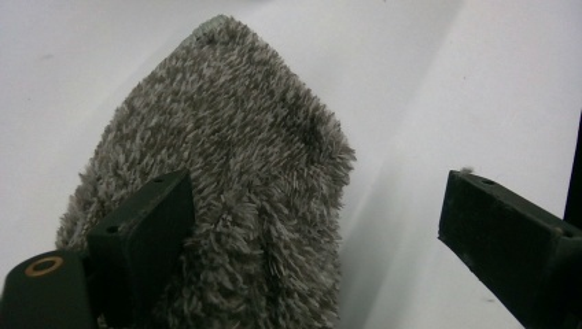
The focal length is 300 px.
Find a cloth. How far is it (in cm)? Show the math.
Pixel: (227, 172)
Edge pixels: (119, 106), (337, 303)
Size in pixels = √((337 − 119)² + (303 − 106)²) = 294 px
Real size ≈ 10.8 cm
Depth = focal length × real size ÷ size in pixels = 300 × 10.8 ÷ 294 = 11.0 cm
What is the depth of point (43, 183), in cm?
12.6
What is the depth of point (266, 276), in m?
0.089
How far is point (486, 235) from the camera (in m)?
0.078
